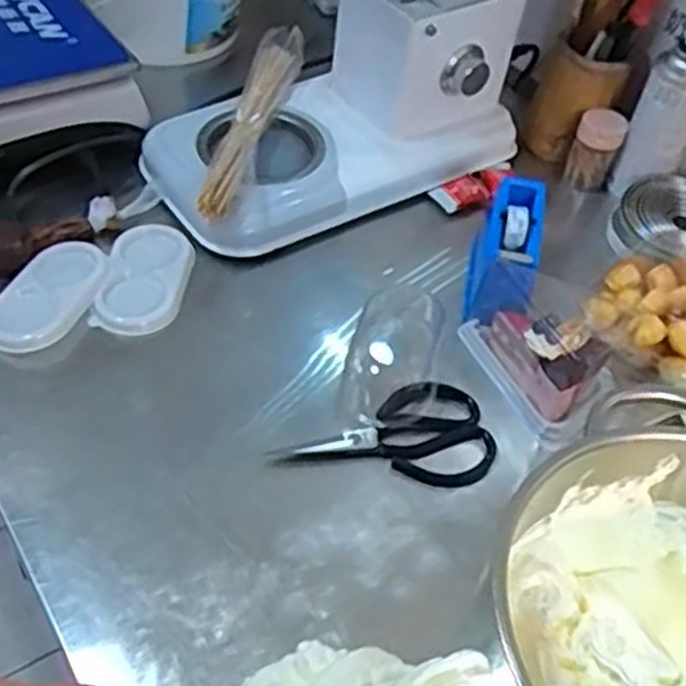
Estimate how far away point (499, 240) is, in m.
0.826
